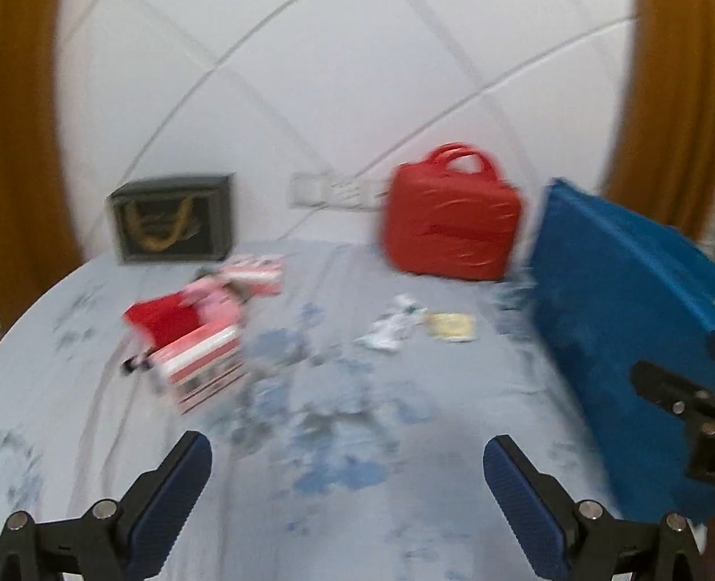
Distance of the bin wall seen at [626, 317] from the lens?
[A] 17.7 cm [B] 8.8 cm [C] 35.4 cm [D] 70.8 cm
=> C
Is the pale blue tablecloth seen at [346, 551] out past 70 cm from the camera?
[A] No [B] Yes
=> A
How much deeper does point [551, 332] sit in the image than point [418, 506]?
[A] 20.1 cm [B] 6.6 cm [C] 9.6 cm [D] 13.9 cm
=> A
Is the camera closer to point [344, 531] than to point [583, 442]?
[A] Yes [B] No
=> A
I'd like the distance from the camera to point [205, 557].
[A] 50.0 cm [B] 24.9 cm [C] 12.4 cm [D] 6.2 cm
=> B
